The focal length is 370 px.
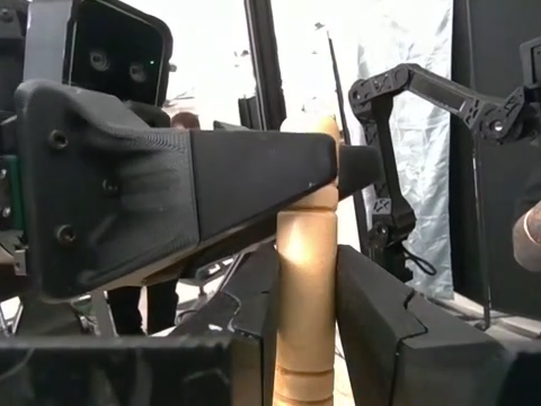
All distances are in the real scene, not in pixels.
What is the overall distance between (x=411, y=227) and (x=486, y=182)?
4.849 feet

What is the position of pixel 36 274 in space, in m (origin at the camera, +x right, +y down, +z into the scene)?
(-0.055, 0.017, 0.086)

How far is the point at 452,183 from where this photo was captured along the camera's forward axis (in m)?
2.093

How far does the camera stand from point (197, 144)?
8.5 centimetres

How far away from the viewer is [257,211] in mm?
90

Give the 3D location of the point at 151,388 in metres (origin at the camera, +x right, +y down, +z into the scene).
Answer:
(-0.012, 0.018, 0.036)

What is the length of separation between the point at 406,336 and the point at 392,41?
2219mm

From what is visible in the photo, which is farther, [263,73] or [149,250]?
[263,73]

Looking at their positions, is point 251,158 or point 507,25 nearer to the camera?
point 251,158

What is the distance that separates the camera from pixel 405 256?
732 mm

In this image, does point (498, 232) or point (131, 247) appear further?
point (498, 232)

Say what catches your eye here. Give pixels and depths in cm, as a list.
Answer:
- upright wooden tool handle [306, 281]: 9.2 cm

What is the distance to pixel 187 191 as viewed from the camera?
88 mm

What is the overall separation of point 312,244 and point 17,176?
2.94 inches

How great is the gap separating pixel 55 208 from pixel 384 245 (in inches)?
27.03

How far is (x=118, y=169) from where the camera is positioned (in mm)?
92

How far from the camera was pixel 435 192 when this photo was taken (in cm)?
204.2

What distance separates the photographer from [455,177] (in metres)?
2.062
